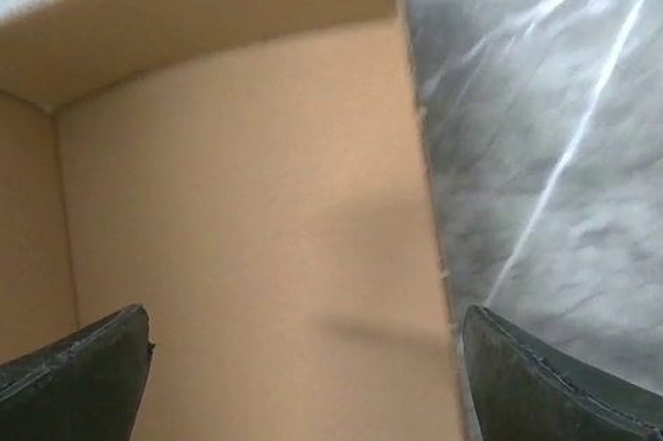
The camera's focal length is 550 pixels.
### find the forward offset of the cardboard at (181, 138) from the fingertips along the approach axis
0.12 metres

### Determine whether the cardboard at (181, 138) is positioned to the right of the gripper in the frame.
nope

